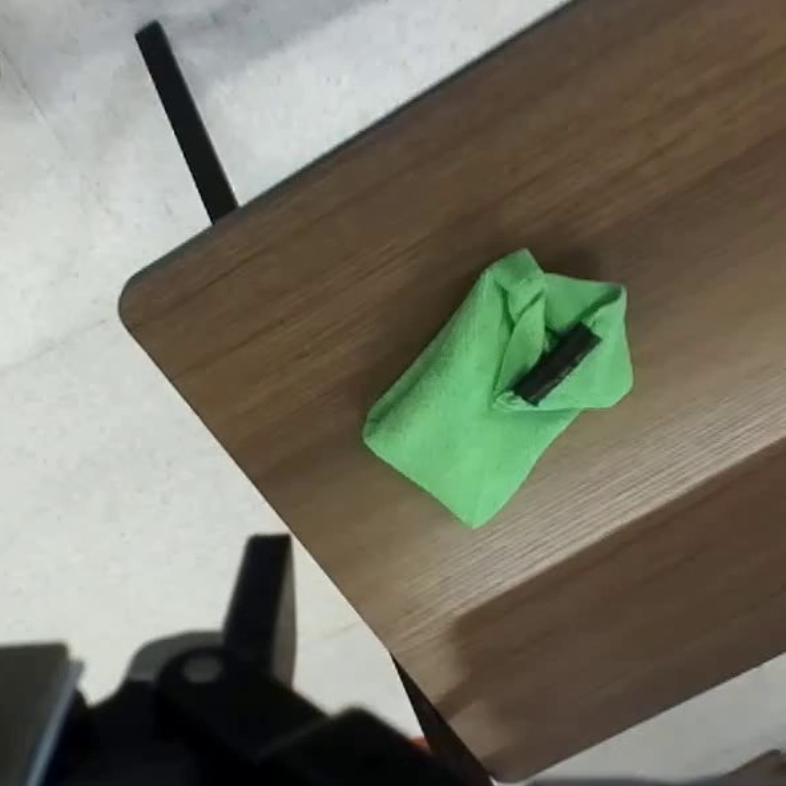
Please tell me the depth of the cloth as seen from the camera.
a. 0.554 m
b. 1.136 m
a.
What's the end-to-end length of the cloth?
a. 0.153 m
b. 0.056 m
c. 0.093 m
a.
